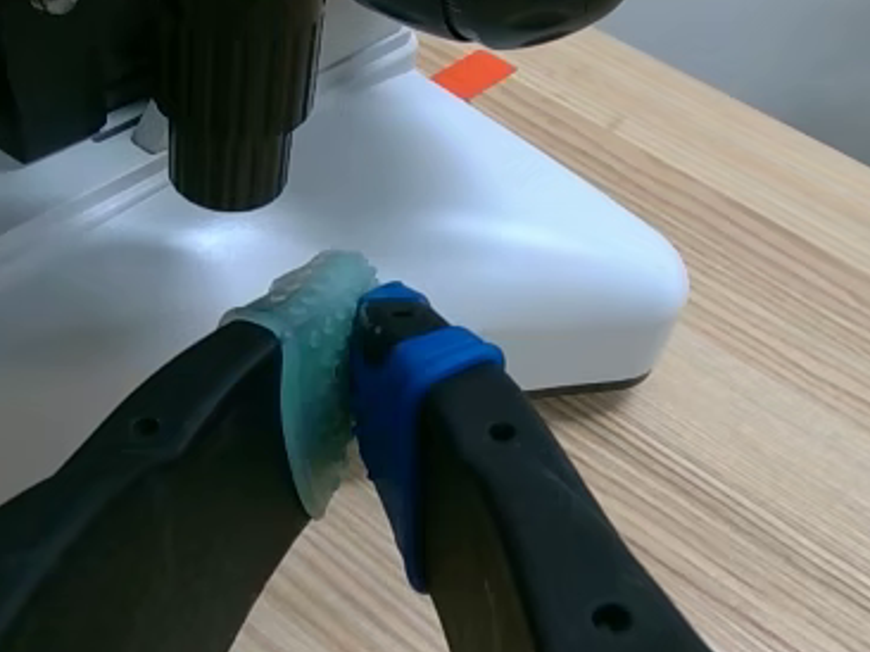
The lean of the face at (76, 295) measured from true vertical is 56 degrees.
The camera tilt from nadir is 45 degrees.
